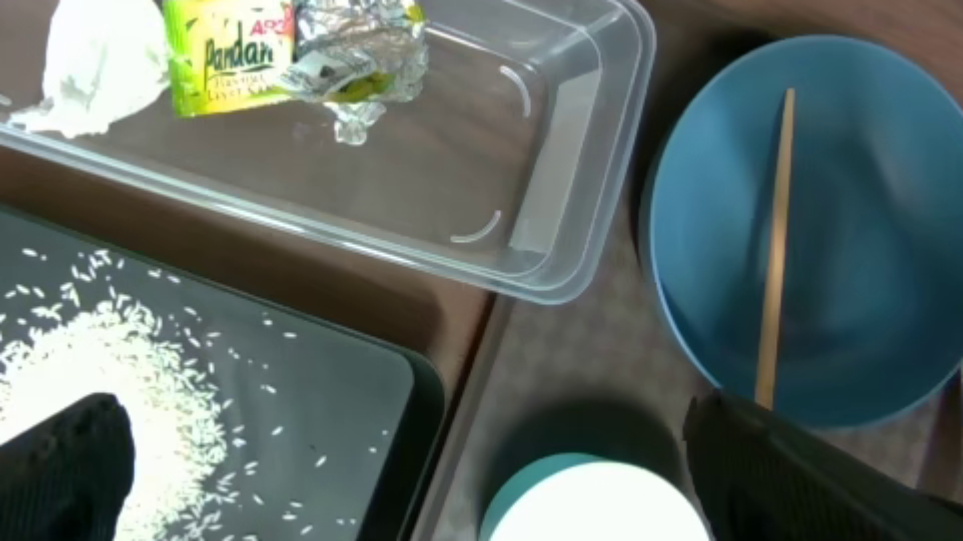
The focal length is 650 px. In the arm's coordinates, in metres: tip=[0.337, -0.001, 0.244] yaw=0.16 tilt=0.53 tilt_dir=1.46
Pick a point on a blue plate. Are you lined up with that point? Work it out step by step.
Blue plate: pixel (895, 235)
Going straight down, the gripper lands at: (328, 283)
Error right in the picture ≈ 0.328 m
Error up in the picture ≈ 0.028 m
Picture right, in the arm's axes = (cos(yaw), sin(yaw)) = (cos(0.16), sin(0.16)) = (0.987, 0.159)
Picture up, in the arm's axes = (-sin(yaw), cos(yaw)) = (-0.159, 0.987)
Move = error right × picture right + error up × picture up = 0.328 × (0.987, 0.159) + 0.028 × (-0.159, 0.987) = (0.319, 0.080) m
Goal = tip + move = (0.337, -0.001) + (0.319, 0.080) = (0.656, 0.079) m
Length of the move = √(0.319² + 0.080²) = 0.329 m
Lined up (within 0.02 m)? 0.329 ≥ 0.02, so no
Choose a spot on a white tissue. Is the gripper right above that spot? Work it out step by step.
White tissue: pixel (109, 45)
Going straight down, the gripper lands at: (328, 283)
Error right in the picture ≈ -0.104 m
Error up in the picture ≈ 0.111 m
Picture right, in the arm's axes = (cos(yaw), sin(yaw)) = (cos(0.16), sin(0.16)) = (0.987, 0.159)
Picture up, in the arm's axes = (-sin(yaw), cos(yaw)) = (-0.159, 0.987)
Move = error right × picture right + error up × picture up = -0.104 × (0.987, 0.159) + 0.111 × (-0.159, 0.987) = (-0.120, 0.093) m
Goal = tip + move = (0.337, -0.001) + (-0.120, 0.093) = (0.217, 0.092) m
Length of the move = √((-0.120)² + 0.093²) = 0.152 m
Lined up (within 0.02 m)? 0.152 ≥ 0.02, so no
